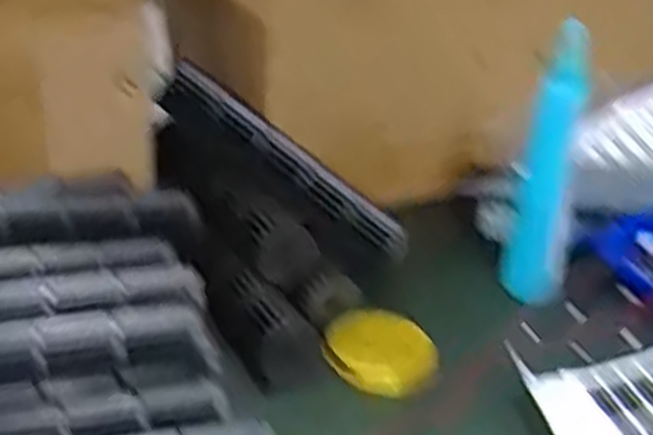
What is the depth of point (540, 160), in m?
0.652
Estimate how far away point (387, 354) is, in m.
0.621
